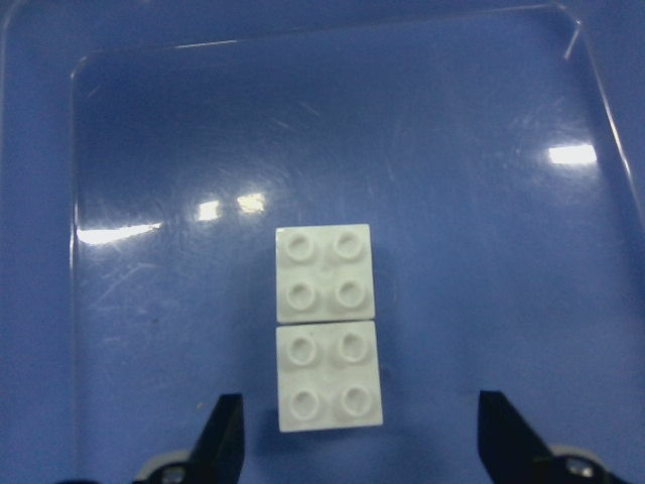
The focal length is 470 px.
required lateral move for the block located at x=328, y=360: left
